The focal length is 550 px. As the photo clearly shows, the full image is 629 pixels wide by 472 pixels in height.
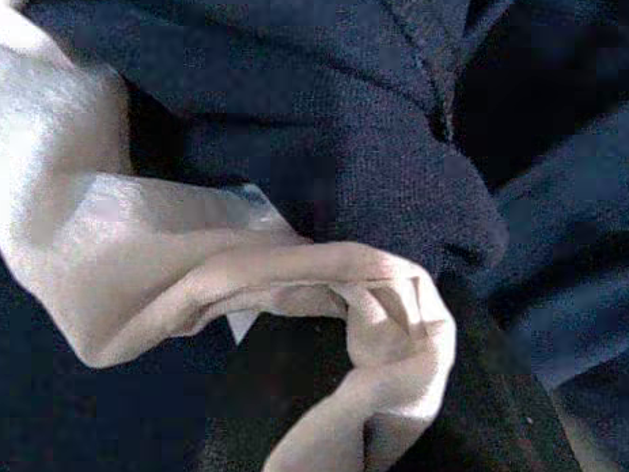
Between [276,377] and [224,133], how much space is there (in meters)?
0.034

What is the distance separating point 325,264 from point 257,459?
22mm

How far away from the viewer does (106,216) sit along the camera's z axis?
72 millimetres

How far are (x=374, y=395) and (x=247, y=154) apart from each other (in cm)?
3.6

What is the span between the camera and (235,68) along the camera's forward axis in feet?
0.227

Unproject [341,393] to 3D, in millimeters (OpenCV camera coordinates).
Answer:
(3, 17, 58)

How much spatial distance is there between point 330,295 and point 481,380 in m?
0.019

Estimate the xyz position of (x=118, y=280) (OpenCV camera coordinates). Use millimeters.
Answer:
(-25, 6, 70)

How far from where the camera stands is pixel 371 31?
0.066 m

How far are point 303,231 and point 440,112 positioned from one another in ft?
0.079

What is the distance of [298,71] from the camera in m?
0.066

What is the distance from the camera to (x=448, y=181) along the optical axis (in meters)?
0.070

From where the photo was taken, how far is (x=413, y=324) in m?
0.061

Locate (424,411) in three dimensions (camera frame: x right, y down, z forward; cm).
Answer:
(1.2, 1.9, 5.9)

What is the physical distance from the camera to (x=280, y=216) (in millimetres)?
77

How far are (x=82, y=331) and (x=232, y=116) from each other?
1.37 inches

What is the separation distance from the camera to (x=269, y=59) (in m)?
0.067

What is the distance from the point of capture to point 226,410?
0.060 metres
